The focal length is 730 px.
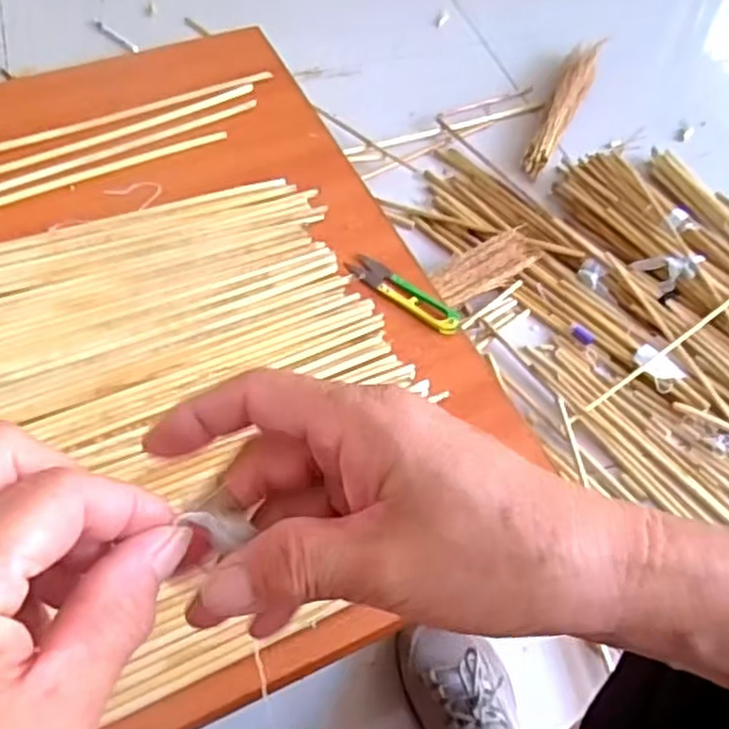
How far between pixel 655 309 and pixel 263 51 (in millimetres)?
583

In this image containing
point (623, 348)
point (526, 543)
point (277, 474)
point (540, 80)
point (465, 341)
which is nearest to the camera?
point (526, 543)

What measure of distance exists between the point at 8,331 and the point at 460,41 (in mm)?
984

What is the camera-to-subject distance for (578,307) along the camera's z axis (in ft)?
3.13

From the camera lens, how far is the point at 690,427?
0.88m

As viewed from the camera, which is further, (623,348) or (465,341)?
(623,348)

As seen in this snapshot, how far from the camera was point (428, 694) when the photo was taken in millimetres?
652

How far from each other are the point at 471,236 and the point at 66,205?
53.7 centimetres

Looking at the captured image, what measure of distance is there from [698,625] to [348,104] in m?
1.09

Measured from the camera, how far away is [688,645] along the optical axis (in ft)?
0.70

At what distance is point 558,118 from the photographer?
1.12m

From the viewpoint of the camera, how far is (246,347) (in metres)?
0.62

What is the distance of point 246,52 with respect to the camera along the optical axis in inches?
32.76

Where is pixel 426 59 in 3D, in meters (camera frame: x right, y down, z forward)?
(0.105, -0.521, 1.239)

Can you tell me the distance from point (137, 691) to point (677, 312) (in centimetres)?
77.2

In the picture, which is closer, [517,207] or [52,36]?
[517,207]

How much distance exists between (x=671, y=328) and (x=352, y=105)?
23.68 inches

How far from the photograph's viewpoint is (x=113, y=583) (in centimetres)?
20.7

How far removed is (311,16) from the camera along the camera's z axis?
4.335 ft

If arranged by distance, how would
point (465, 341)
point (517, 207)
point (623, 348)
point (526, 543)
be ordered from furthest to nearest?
point (517, 207) → point (623, 348) → point (465, 341) → point (526, 543)

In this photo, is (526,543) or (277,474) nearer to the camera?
(526,543)

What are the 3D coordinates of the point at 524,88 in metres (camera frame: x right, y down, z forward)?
(0.266, -0.460, 1.207)

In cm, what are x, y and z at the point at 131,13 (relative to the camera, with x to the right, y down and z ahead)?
(-41.3, -62.2, 128.3)
